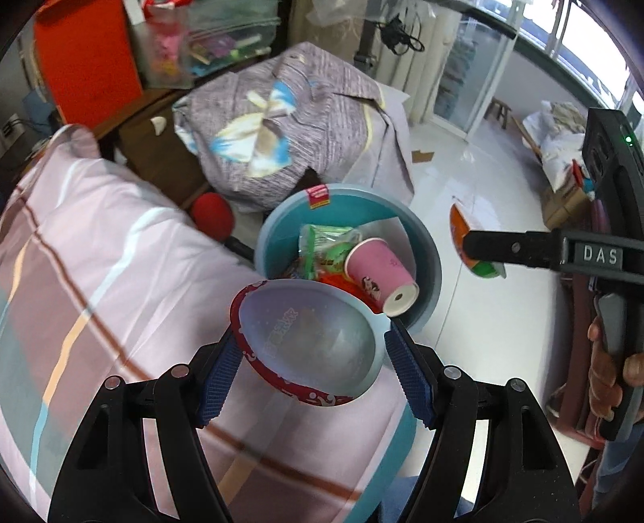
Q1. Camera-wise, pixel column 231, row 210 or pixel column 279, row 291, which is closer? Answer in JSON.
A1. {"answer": "pixel column 279, row 291"}

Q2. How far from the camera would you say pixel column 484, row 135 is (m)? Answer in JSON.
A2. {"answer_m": 1.433}

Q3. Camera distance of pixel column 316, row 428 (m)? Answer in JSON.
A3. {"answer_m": 0.145}

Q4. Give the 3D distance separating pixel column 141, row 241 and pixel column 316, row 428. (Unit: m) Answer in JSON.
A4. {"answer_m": 0.222}

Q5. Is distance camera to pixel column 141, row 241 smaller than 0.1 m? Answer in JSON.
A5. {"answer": false}

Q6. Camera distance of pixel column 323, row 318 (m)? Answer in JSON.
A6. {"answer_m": 0.112}

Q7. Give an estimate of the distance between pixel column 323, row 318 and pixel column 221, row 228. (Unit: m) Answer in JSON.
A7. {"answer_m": 0.700}

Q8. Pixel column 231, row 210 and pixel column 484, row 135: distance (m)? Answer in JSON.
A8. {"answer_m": 1.942}

